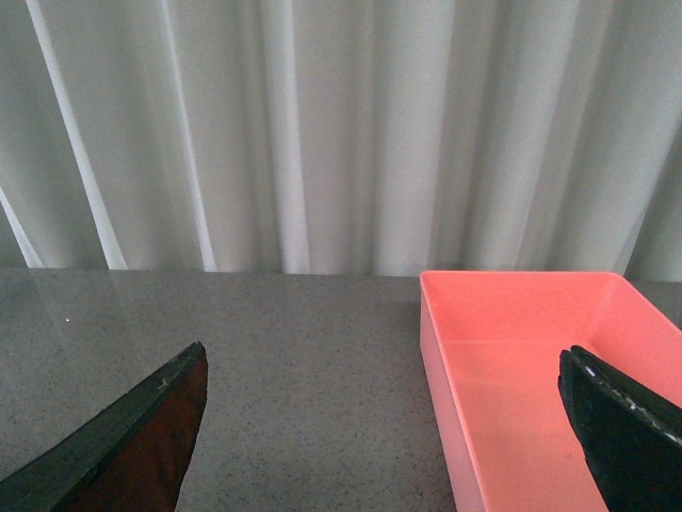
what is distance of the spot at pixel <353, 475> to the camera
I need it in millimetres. 399 millimetres.
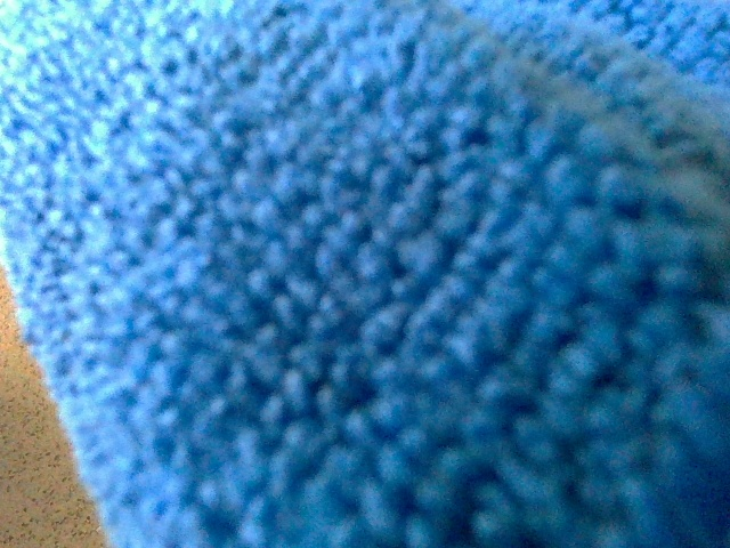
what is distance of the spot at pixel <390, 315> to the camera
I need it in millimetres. 55 millimetres.
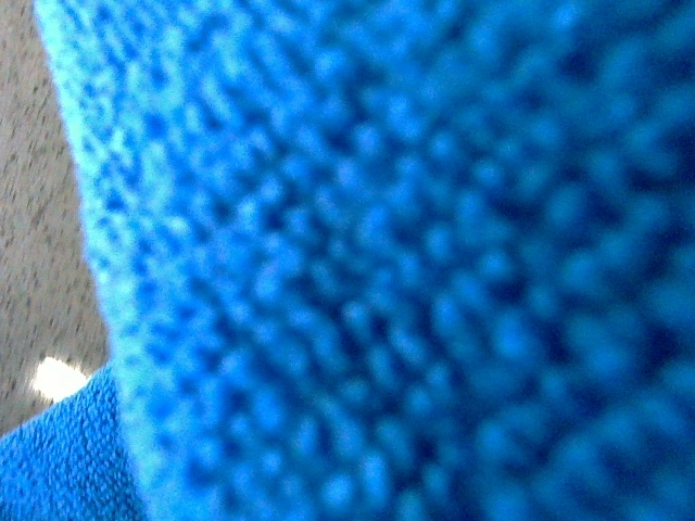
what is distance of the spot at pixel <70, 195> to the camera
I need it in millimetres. 177 millimetres.
